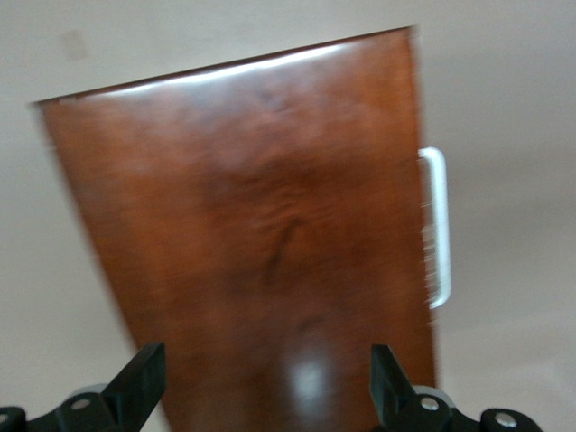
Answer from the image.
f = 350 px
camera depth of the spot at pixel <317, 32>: 16.2 in
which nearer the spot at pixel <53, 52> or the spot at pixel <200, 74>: the spot at pixel <200, 74>
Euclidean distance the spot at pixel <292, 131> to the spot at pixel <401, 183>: 3.4 in
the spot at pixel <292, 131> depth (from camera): 9.4 in
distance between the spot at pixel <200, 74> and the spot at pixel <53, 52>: 11.6 in
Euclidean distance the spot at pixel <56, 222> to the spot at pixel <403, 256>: 17.6 in
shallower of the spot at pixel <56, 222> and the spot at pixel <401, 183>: the spot at pixel <401, 183>
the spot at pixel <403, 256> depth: 10.7 in
